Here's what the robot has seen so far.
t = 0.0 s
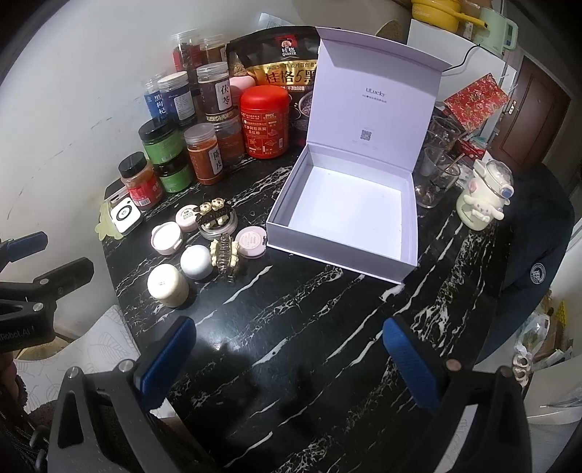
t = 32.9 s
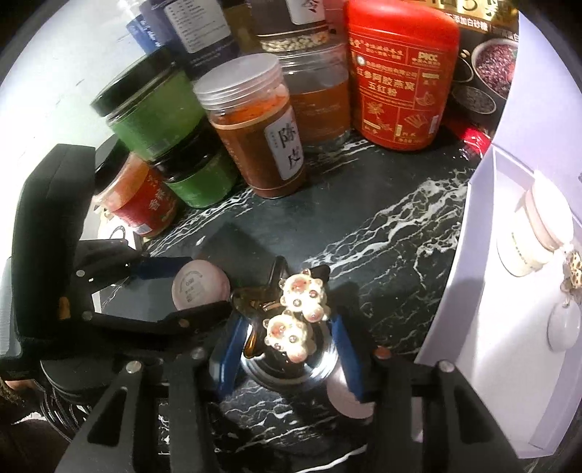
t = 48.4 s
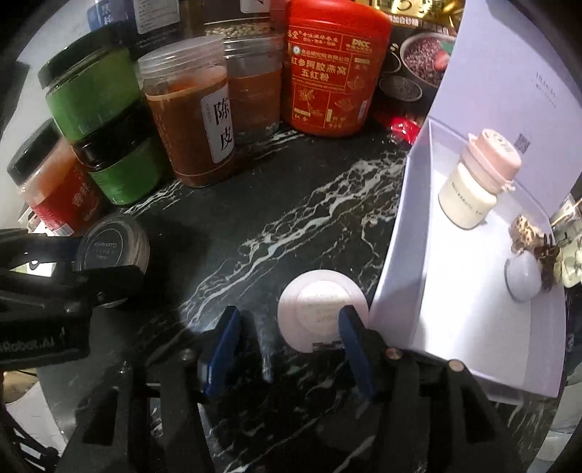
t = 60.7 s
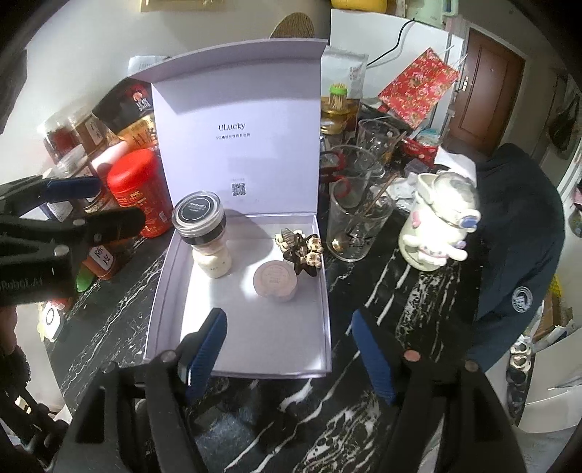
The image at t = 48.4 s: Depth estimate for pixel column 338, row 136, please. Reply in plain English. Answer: The camera depth at pixel column 338, row 136 is 21.3cm.
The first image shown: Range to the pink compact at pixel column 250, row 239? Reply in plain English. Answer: From where the picture was taken, the pink compact at pixel column 250, row 239 is about 30.6cm away.
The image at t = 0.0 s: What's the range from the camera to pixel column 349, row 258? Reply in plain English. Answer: From the lens, pixel column 349, row 258 is about 28.1cm away.
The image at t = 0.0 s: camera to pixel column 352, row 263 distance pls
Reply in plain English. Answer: Seen from the camera, pixel column 352, row 263 lies at a depth of 28.8cm.
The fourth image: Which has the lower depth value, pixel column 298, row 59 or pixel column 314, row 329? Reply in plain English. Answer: Between pixel column 314, row 329 and pixel column 298, row 59, the nearer to the camera turns out to be pixel column 298, row 59.
